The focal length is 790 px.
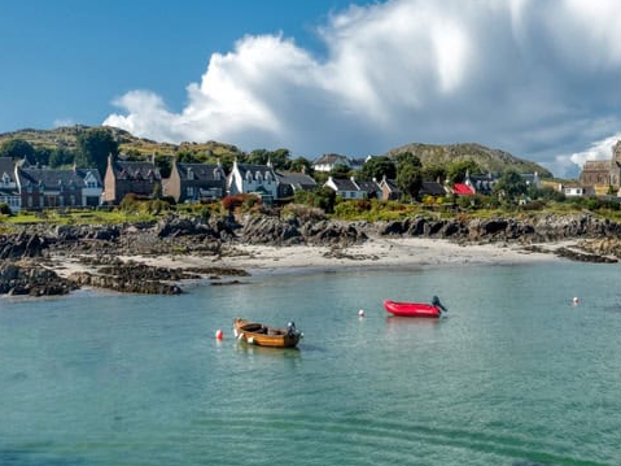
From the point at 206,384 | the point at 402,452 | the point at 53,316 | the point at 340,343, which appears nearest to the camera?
the point at 402,452

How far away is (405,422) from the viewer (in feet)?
82.0

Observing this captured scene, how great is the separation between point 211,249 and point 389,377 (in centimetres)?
4995

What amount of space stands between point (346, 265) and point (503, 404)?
46305mm

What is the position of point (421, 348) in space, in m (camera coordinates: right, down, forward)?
(5.23, 5.40, 36.80)

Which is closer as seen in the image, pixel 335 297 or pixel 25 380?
pixel 25 380

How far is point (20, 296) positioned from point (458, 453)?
37899 mm

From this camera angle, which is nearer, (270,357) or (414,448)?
(414,448)

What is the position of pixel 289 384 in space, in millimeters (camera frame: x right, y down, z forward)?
(-717, 5734, 30504)

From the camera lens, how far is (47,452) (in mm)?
23608

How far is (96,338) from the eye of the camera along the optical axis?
39.5 meters

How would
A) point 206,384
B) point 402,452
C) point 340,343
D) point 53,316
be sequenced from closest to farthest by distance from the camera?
point 402,452
point 206,384
point 340,343
point 53,316

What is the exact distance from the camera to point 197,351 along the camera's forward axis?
120 ft

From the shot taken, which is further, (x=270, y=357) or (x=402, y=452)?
(x=270, y=357)

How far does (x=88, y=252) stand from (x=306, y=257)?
19754 millimetres

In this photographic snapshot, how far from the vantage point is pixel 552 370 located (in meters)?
31.7

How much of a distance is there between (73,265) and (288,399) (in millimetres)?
42231

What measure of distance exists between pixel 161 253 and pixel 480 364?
46.7m

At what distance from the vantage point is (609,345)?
36679mm

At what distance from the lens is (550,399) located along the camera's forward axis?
27358 mm

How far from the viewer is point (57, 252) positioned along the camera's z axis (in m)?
75.4

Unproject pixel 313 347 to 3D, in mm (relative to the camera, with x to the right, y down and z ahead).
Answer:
(191, 5313, 37372)

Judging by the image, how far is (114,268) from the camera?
63880 mm
